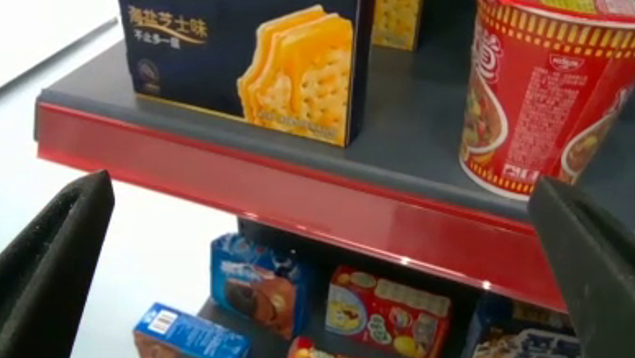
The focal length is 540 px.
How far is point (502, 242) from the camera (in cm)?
27.0
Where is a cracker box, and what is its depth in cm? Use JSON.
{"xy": [248, 12], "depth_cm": 26.9}
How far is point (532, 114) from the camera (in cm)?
23.6
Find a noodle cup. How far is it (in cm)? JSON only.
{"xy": [580, 17], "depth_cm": 20.1}
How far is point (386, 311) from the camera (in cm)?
59.9
